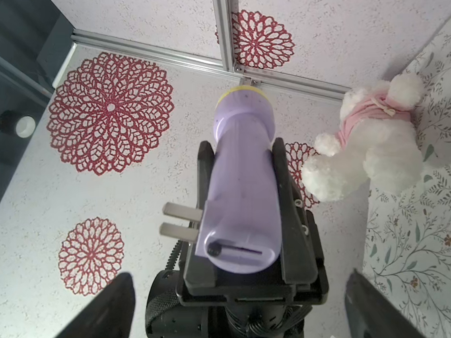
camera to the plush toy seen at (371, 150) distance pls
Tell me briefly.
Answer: Around 38.2 cm.
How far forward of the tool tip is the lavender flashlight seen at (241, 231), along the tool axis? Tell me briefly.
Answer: Close to 1.8 cm.
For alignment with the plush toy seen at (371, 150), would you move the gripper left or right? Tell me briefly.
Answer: Hmm, right.
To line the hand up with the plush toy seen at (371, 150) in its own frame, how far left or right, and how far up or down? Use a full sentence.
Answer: It's 18.6 cm right and 9.7 cm down in the gripper's frame.
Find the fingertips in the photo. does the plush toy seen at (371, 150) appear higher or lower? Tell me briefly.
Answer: In the photo, the plush toy seen at (371, 150) appears higher than the fingertips.
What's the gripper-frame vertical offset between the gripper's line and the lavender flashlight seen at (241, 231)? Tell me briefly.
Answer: Moving 0.8 cm up aligns it.
